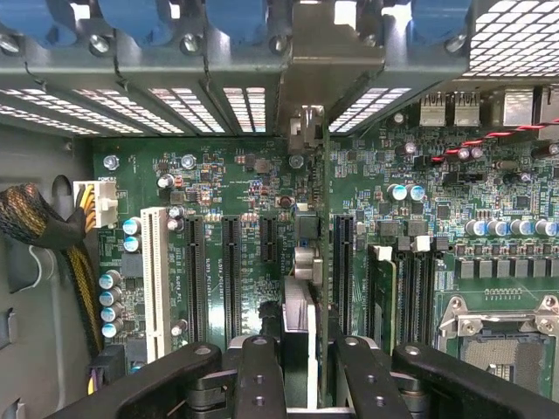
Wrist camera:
Point to the green motherboard. Answer: 219,183
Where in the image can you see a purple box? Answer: I can't find the purple box in this picture.
which is nearer, the spot at pixel 48,34 or the spot at pixel 376,322 Answer: Closer: the spot at pixel 48,34
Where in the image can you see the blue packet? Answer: This image doesn't seem to have a blue packet in it.
